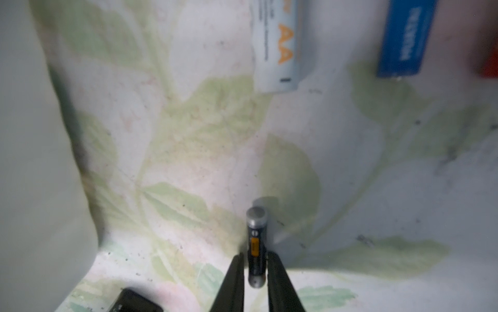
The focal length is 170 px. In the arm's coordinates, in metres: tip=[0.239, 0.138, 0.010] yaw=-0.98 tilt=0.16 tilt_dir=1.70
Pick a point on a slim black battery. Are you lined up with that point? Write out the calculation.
Slim black battery: pixel (257, 243)
Spot straight below the gripper: (251, 260)
Error right in the image ≈ 0.004 m
Error up in the image ≈ 0.020 m
Image right, in the arm's axes = (cos(yaw), sin(yaw)) = (cos(-0.98), sin(-0.98)) = (0.557, -0.830)
Image up, in the arm's axes = (-sin(yaw), cos(yaw)) = (0.830, 0.557)
Move = error right × image right + error up × image up = 0.004 × (0.557, -0.830) + 0.020 × (0.830, 0.557) = (0.019, 0.008) m
New position = tip + move = (0.239, 0.138) + (0.019, 0.008) = (0.258, 0.146) m
Distance to move = √(0.019² + 0.008²) = 0.021 m
Lined up (within 0.02 m)? 0.021 ≥ 0.02, so no
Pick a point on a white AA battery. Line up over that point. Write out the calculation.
White AA battery: pixel (276, 54)
Spot straight below the gripper: (251, 260)
Error right in the image ≈ 0.008 m
Error up in the image ≈ 0.090 m
Image right, in the arm's axes = (cos(yaw), sin(yaw)) = (cos(-0.98), sin(-0.98)) = (0.557, -0.830)
Image up, in the arm's axes = (-sin(yaw), cos(yaw)) = (0.830, 0.557)
Move = error right × image right + error up × image up = 0.008 × (0.557, -0.830) + 0.090 × (0.830, 0.557) = (0.079, 0.043) m
New position = tip + move = (0.239, 0.138) + (0.079, 0.043) = (0.318, 0.181) m
Distance to move = √(0.079² + 0.043²) = 0.090 m
Lined up to begin with (within 0.02 m)? 0.090 ≥ 0.02, so no
